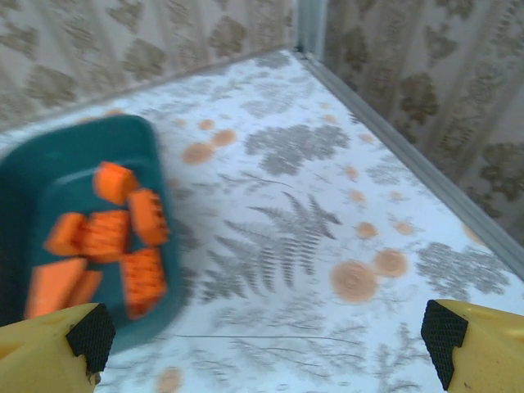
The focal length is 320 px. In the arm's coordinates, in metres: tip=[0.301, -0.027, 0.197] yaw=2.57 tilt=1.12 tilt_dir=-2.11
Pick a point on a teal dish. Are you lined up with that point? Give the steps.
Teal dish: pixel (124, 135)
Spot straight below the gripper: below the image
Offset right in the image ≈ -0.167 m
Offset up in the image ≈ 0.250 m
Image right, in the arm's axes = (cos(yaw), sin(yaw)) = (cos(2.57), sin(2.57)) = (-0.841, 0.541)
Image up, in the arm's axes = (-sin(yaw), cos(yaw)) = (-0.541, -0.841)
Move = offset right · image right + offset up · image up = -0.167 · (-0.841, 0.541) + 0.250 · (-0.541, -0.841) = (0.005, -0.301) m
New position = tip + move = (0.301, -0.027) + (0.005, -0.301) = (0.306, -0.328) m
Length of the move = √(0.005² + (-0.301)²) = 0.301 m
Lined up (within 0.02 m)? 0.301 ≥ 0.02, so no
